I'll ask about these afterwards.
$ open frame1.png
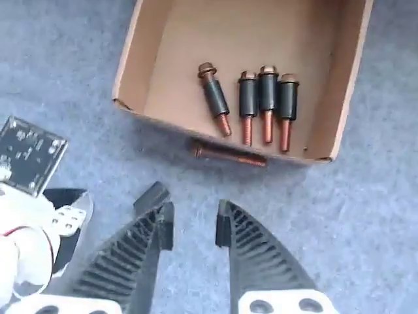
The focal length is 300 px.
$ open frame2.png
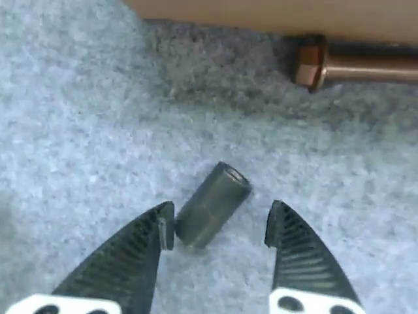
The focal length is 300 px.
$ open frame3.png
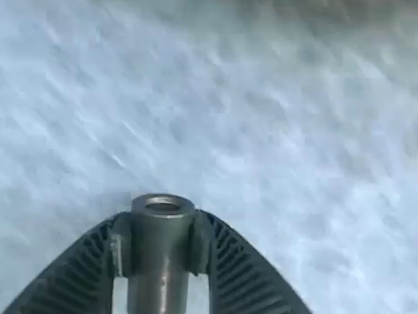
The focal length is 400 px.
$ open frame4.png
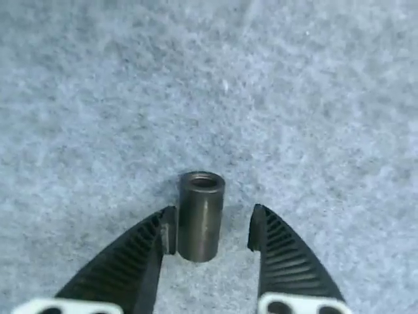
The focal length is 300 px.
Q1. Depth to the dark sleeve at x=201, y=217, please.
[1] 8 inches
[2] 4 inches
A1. 2

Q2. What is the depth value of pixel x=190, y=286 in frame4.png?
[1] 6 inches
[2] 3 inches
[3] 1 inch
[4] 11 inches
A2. 1

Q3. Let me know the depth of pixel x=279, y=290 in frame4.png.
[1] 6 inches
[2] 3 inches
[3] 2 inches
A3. 2

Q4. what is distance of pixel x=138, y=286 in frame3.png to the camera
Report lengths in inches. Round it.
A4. 4 inches

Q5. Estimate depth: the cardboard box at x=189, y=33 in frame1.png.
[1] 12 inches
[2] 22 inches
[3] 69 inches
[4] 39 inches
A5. 1

